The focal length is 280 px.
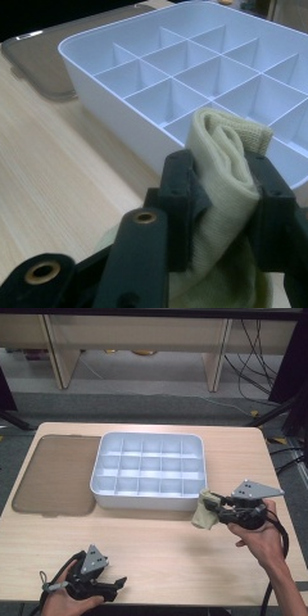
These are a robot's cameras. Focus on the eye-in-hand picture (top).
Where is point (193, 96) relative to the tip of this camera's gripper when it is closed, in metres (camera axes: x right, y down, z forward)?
(0.018, -0.066, 0.177)

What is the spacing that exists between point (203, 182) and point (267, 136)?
0.039 meters

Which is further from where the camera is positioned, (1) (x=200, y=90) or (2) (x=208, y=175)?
(1) (x=200, y=90)

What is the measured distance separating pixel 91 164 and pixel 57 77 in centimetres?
18.8

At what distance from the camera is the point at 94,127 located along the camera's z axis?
0.343 m

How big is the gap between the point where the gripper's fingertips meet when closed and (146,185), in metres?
0.170

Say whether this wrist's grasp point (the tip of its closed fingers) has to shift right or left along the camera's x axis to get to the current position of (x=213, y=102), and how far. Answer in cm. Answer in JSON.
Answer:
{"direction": "right", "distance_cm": 3.7}

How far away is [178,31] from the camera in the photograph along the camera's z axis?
0.414 metres

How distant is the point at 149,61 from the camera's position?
352 mm

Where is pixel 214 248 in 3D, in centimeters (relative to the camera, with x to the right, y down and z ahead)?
(1.8, 2.8, 8.1)

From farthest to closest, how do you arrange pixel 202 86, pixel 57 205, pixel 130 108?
pixel 202 86, pixel 57 205, pixel 130 108

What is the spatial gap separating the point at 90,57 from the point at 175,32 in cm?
13.4

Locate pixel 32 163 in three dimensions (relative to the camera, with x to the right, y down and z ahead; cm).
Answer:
(-12.6, 1.0, 31.1)

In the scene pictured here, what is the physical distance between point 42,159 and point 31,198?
0.049 metres

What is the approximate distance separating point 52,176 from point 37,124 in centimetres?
9.2

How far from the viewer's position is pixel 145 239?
0.061 meters

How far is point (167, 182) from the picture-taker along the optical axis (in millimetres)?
80

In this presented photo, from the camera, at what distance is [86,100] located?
1.103ft

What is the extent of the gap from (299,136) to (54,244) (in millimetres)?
261

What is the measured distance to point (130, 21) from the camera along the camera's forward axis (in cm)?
37.2

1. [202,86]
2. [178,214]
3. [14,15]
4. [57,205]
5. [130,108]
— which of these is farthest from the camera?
[14,15]

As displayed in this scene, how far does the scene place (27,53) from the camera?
481mm

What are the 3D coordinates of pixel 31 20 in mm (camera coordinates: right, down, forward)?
(-258, -286, 626)

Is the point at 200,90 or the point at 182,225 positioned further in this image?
the point at 200,90

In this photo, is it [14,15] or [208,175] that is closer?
[208,175]

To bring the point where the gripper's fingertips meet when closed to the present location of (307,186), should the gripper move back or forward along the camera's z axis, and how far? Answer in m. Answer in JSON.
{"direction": "forward", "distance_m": 0.070}

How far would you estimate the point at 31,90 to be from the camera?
40.9 centimetres
